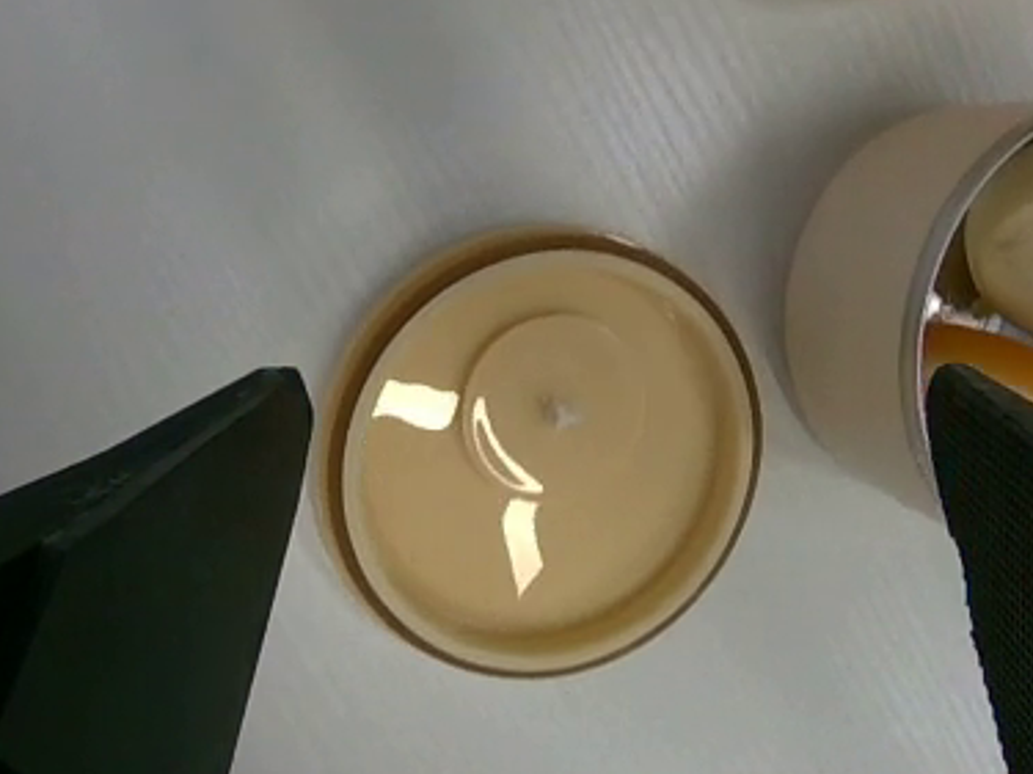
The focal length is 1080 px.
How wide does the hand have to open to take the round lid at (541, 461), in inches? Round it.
Roughly 4 in.
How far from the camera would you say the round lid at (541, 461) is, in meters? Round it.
Around 0.27 m.
